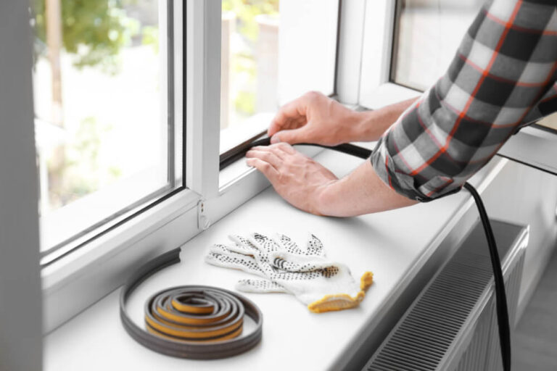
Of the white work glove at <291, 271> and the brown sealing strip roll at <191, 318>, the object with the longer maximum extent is the white work glove.
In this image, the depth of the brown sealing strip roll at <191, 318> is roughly 1.21 metres.
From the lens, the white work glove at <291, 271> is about 1.38 metres away.
